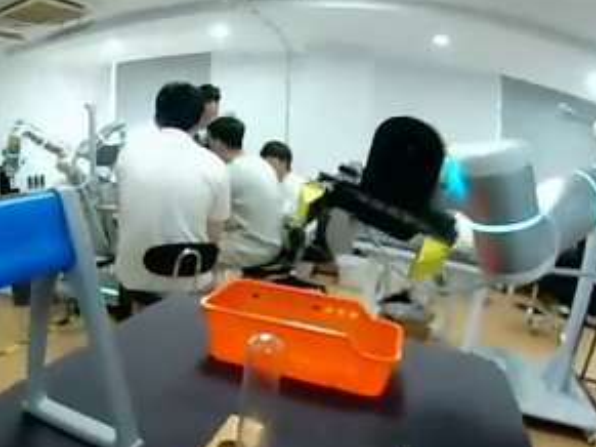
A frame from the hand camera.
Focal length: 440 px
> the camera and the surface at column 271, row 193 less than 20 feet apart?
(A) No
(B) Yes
B
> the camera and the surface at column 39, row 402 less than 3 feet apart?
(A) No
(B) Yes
B
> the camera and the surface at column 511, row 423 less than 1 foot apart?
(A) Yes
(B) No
B
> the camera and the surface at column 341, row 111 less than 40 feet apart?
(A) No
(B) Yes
B
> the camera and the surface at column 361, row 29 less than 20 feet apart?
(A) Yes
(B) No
A
